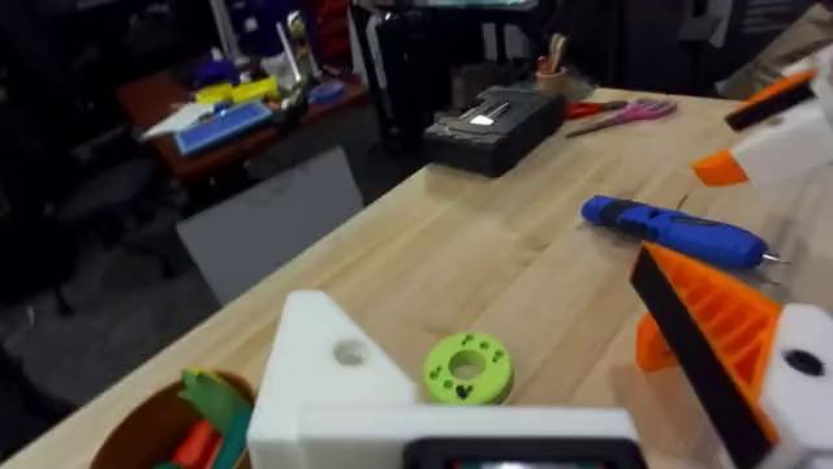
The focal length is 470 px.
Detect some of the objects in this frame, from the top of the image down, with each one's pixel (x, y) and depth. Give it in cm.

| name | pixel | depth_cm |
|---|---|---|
| pen cup | [548, 84] | 94.7 |
| yellow object | [260, 89] | 176.5 |
| yellow object | [214, 94] | 180.5 |
| pink scissors | [643, 108] | 85.1 |
| red scissors | [581, 110] | 89.9 |
| blue tray | [233, 121] | 152.3 |
| black tool case | [495, 134] | 78.0 |
| black office chair | [55, 199] | 252.6 |
| blue electric screwdriver | [715, 242] | 51.8 |
| green plastic object | [471, 368] | 49.5 |
| green plastic object | [216, 401] | 40.4 |
| brown bowl | [150, 435] | 42.6 |
| green plastic object | [233, 444] | 38.0 |

